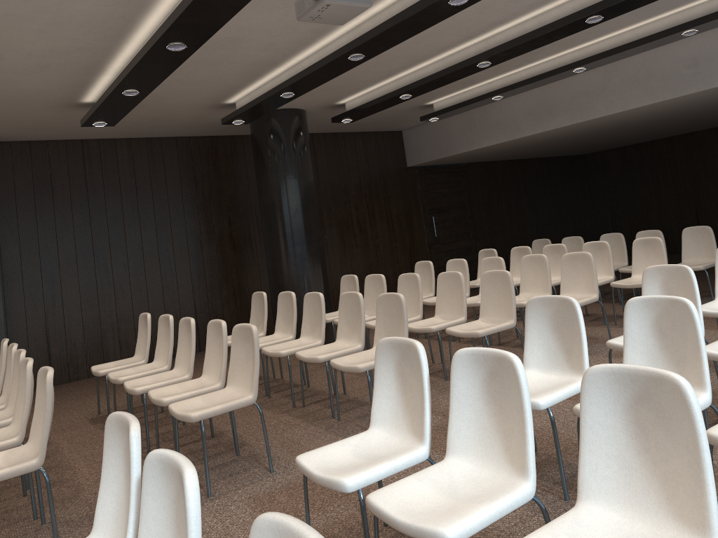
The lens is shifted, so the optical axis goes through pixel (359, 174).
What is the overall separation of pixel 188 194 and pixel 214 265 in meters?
1.12

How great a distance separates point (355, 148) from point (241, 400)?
7.35 m

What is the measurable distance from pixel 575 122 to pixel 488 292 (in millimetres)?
3867

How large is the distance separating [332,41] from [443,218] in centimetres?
682

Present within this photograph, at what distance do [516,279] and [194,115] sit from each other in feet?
15.7

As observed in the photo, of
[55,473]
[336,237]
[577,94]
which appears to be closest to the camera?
[55,473]

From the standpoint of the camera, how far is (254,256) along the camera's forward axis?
31.2ft

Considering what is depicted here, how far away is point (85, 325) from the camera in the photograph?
8.04 metres

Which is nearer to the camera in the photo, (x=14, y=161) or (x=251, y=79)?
(x=251, y=79)

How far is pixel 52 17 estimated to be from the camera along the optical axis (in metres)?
4.24

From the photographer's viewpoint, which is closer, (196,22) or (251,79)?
(196,22)

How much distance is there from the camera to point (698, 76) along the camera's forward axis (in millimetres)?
7083

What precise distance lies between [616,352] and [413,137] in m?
6.29

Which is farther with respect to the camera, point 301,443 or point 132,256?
point 132,256

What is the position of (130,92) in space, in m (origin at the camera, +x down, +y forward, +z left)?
(-0.73, 5.48, 2.04)

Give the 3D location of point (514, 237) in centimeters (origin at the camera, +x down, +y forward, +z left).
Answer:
(132, 1284, -324)

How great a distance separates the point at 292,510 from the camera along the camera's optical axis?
3.26 m

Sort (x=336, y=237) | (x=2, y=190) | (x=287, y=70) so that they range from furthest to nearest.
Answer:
1. (x=336, y=237)
2. (x=2, y=190)
3. (x=287, y=70)

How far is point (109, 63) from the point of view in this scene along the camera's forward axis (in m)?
5.36

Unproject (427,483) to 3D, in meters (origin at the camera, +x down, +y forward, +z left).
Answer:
(1.14, 2.27, -0.25)

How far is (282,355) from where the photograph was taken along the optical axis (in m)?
5.30

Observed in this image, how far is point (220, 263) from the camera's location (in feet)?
30.2

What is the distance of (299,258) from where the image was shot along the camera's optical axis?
799 centimetres
